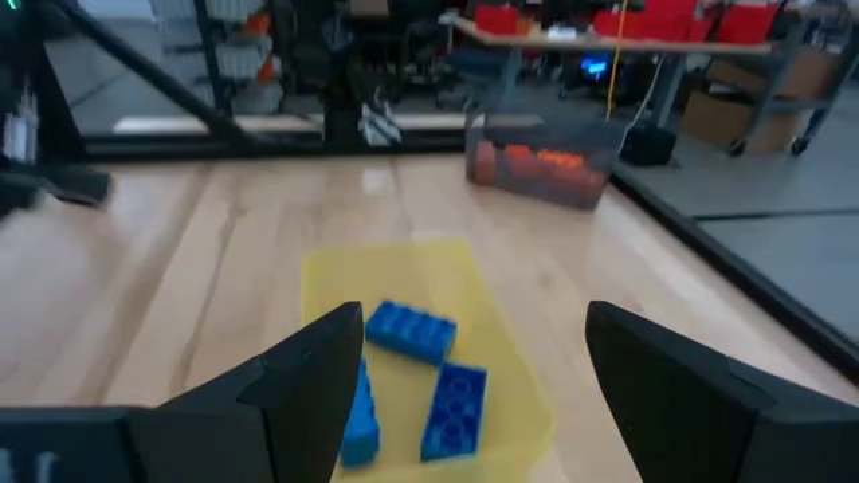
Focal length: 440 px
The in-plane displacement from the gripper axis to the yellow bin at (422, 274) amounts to 1.9 cm left and 9.2 cm down.
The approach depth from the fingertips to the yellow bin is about 22.7 cm.
